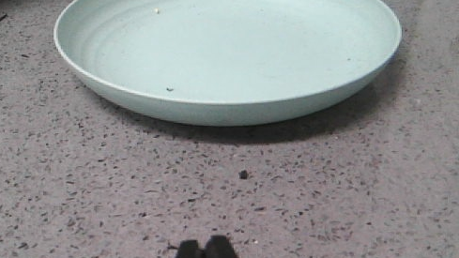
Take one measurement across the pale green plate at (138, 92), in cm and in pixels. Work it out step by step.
Physical span ≈ 18.2 cm
Edges: (54, 45), (399, 45)
Span in pixels = 399 − 54 = 345 px
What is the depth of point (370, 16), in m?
0.289
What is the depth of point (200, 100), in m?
0.202
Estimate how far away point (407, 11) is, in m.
0.352
